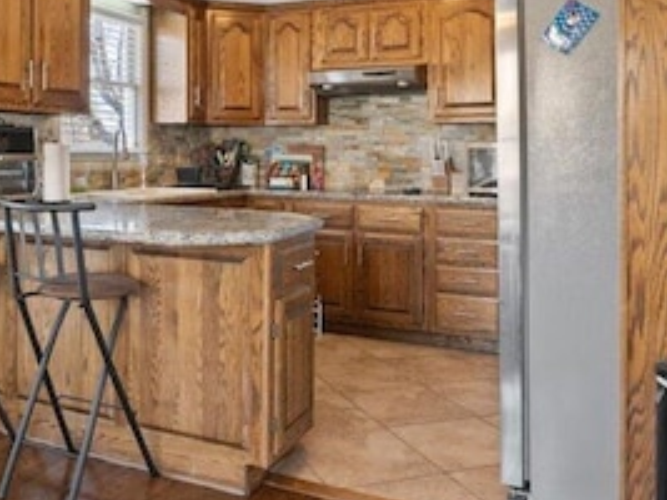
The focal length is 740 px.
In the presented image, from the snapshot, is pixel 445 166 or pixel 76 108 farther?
pixel 445 166

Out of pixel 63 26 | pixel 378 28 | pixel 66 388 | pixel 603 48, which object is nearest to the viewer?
pixel 603 48

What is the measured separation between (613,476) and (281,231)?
1273 millimetres

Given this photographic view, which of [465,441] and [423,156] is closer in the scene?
[465,441]

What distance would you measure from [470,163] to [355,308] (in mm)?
1345

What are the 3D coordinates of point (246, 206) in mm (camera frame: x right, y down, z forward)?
(-659, -327, 5411)

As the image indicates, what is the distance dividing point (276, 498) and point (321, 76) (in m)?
3.39

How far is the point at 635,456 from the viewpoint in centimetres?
244

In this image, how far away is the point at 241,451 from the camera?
2.72 meters

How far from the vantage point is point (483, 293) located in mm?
4865

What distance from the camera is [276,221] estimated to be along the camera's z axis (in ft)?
9.12

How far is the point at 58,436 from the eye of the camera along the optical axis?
302 centimetres

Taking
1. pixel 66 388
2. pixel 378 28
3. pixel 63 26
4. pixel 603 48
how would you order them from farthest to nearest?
pixel 378 28
pixel 63 26
pixel 66 388
pixel 603 48

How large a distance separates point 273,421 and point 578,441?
98 cm

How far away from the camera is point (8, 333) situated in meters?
3.07

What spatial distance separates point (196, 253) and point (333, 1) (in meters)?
3.22

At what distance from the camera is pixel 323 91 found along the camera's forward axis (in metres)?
5.50

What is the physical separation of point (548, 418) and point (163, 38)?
3.83 meters

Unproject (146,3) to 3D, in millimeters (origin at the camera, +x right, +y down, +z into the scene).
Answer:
(-1265, -1656, 4749)

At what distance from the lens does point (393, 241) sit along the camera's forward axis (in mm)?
5021

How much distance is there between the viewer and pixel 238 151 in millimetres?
5845

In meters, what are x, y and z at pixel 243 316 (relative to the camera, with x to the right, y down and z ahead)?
(-0.33, 0.23, 2.66)

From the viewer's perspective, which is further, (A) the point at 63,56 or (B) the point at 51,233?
(A) the point at 63,56
